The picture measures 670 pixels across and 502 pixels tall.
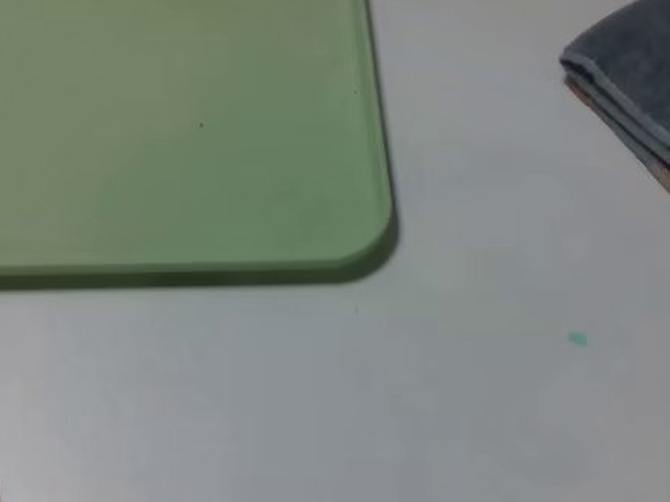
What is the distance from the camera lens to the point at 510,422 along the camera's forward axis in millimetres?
390

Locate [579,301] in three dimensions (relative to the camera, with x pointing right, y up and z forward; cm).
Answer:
(11.1, -2.3, 42.6)

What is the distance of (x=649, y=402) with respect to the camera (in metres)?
0.400

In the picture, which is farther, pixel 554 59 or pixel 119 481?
pixel 554 59

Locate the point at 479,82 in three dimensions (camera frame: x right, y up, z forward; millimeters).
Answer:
(76, 88, 497)

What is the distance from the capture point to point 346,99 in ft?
1.572

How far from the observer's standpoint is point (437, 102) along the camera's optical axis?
1.597ft

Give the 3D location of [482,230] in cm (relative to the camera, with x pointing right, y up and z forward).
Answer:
(7.0, 0.9, 44.4)

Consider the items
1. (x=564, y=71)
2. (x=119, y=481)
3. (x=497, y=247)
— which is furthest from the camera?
(x=564, y=71)

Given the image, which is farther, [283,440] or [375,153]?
[375,153]

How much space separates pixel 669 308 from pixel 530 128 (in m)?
0.116

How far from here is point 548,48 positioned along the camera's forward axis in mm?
515

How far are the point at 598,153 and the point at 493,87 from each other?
0.065m

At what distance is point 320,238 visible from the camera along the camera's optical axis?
1.410 feet

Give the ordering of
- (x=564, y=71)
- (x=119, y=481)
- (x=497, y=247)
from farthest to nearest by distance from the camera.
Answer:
(x=564, y=71) > (x=497, y=247) > (x=119, y=481)

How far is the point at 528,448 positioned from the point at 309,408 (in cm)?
9.2

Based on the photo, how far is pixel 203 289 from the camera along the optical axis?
16.24 inches

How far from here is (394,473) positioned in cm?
37.3

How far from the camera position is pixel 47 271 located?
1.324 feet

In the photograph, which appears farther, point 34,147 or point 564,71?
point 564,71

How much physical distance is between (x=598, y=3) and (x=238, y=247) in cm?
26.3

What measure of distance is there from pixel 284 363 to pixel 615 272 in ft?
0.528

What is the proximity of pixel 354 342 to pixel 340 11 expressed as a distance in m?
0.201
